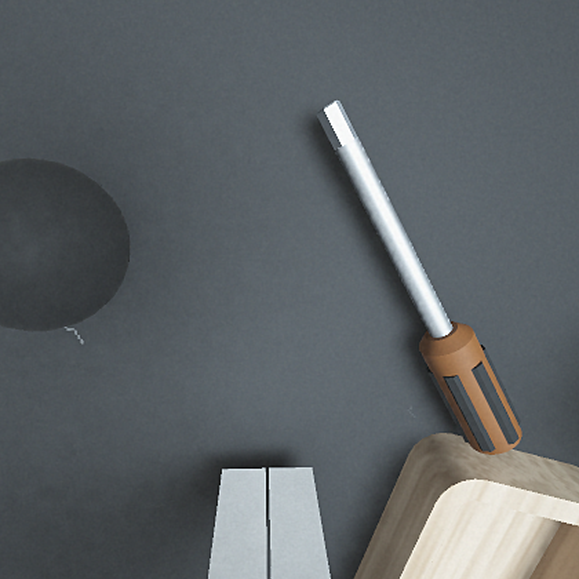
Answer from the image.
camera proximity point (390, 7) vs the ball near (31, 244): The ball near (31, 244).
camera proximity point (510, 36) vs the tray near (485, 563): Point (510, 36).
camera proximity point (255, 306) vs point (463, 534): Point (255, 306).
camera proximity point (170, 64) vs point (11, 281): Point (11, 281).
